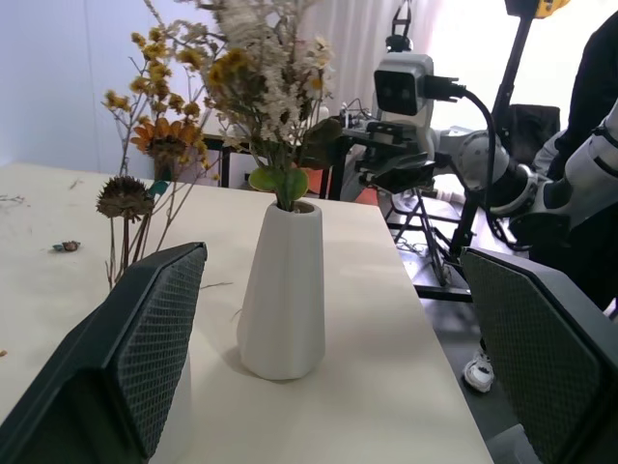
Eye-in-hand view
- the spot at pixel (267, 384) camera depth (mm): 331
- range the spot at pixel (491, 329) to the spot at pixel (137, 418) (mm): 75
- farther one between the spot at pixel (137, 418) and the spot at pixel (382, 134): spot at pixel (382, 134)
